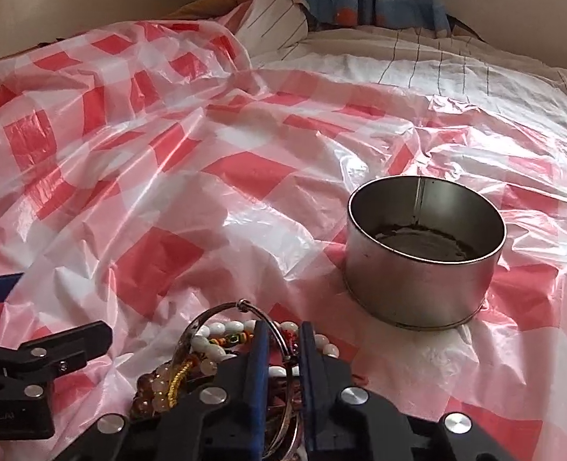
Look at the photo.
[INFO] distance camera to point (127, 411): 12.8cm.
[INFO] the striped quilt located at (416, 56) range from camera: 63.1cm.
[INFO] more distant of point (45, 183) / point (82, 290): Point (45, 183).
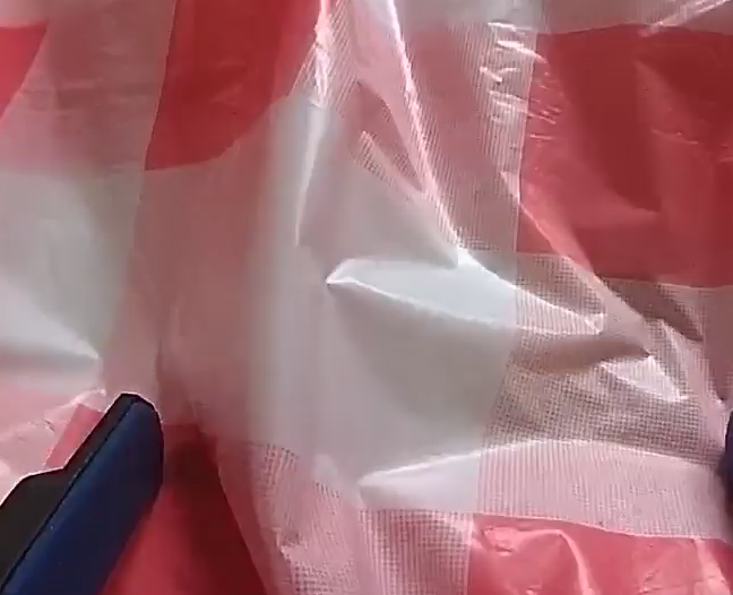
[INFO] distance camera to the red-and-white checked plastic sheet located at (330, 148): 11.9cm.
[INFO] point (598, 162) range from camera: 13.1cm.
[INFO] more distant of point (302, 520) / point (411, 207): Point (411, 207).
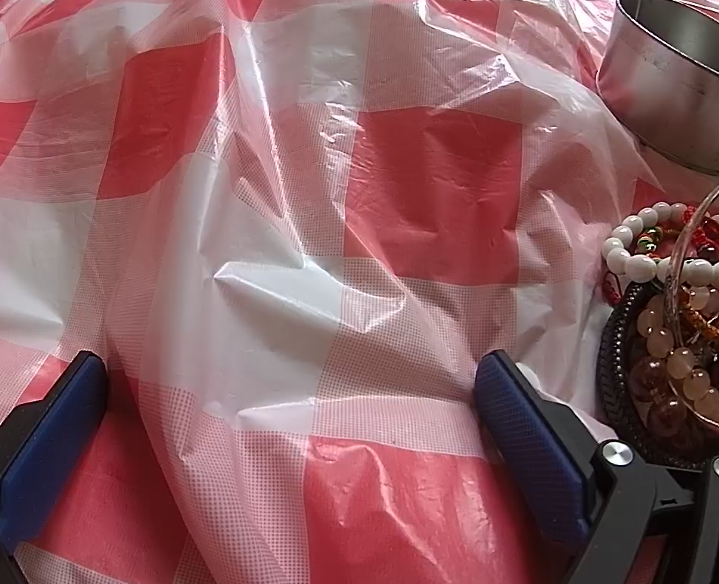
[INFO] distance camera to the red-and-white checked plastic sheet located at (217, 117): 11.2cm.
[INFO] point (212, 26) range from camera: 13.3cm.
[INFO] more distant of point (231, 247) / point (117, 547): Point (231, 247).
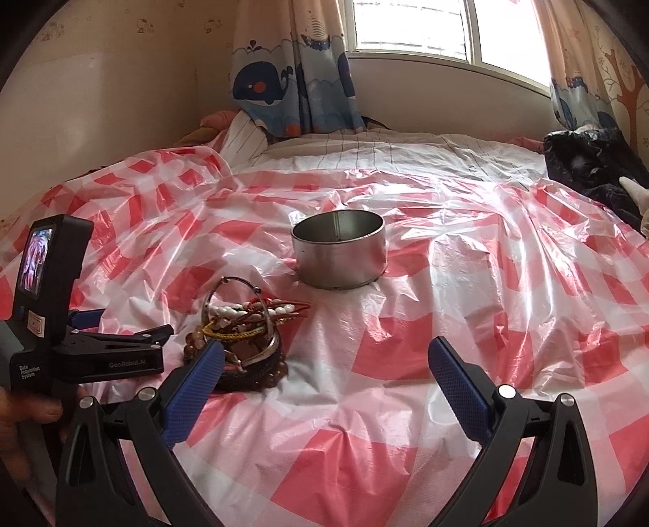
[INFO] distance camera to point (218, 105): 98.3cm.
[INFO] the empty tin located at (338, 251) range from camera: 21.9cm.
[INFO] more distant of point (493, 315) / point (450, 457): Point (493, 315).
